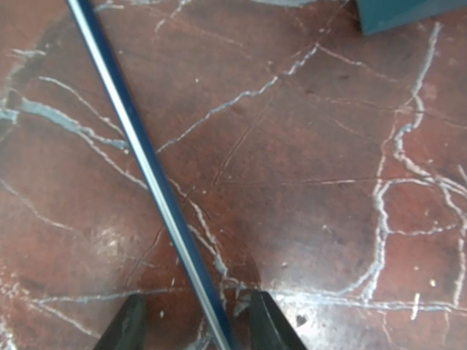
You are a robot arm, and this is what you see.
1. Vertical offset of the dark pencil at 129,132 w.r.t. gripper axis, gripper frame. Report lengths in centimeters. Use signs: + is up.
5.3
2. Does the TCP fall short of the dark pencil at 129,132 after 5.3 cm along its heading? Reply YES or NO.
NO.
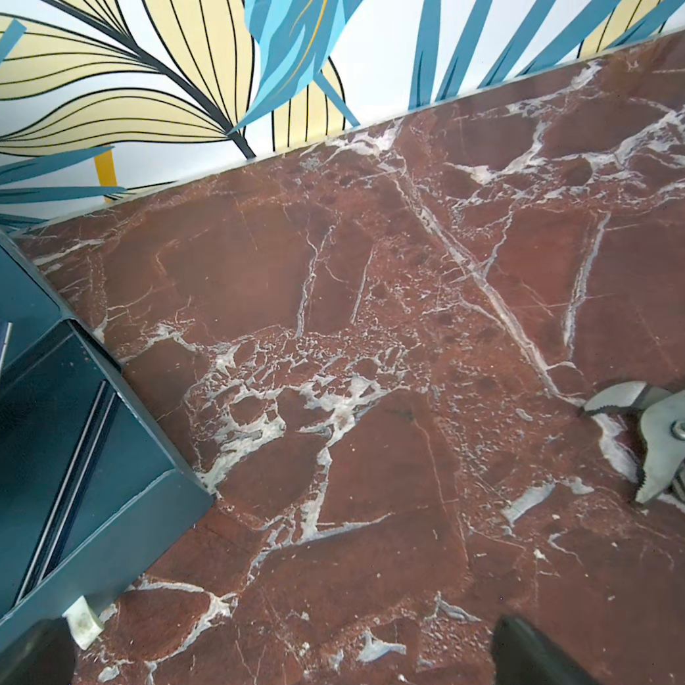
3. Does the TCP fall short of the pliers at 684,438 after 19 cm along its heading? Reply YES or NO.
NO.
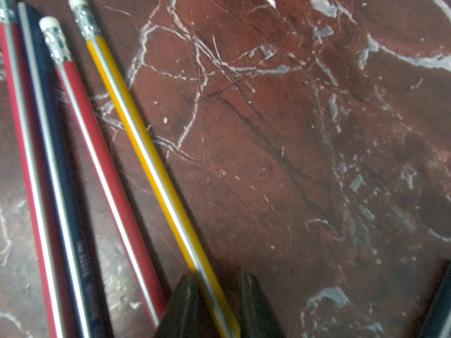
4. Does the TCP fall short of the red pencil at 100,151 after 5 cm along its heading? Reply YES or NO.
NO.
